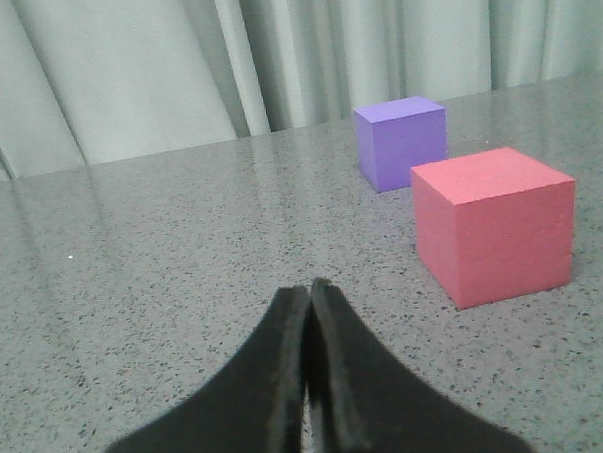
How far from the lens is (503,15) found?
0.620 m

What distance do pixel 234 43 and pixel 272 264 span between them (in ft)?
1.222

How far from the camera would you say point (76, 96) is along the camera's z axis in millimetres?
595

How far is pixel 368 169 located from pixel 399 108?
5.7cm

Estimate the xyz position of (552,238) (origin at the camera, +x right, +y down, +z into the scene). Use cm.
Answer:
(12.1, 0.6, 23.5)

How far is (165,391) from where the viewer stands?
22.9 cm

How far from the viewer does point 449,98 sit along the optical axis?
2.123ft

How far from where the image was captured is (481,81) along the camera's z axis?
63.9 centimetres

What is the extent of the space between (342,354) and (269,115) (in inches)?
23.70

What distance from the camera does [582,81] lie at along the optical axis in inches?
23.95

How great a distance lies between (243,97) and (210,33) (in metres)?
0.087

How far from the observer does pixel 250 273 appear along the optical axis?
312 millimetres

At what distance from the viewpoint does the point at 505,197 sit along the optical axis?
8.75 inches

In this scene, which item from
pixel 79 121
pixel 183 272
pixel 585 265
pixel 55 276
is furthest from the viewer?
pixel 79 121

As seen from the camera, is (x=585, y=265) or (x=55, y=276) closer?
(x=585, y=265)

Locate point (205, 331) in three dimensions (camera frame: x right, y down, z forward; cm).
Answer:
(-5.2, 5.6, 26.5)

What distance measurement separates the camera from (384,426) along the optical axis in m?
0.061

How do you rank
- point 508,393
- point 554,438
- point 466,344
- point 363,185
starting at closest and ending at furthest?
1. point 554,438
2. point 508,393
3. point 466,344
4. point 363,185

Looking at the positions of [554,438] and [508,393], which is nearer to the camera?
[554,438]

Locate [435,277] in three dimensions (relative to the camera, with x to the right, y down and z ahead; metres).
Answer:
(0.075, 0.029, 0.271)

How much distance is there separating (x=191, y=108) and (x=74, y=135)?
153 mm

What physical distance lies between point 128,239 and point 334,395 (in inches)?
13.99

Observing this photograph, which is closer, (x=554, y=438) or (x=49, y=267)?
(x=554, y=438)
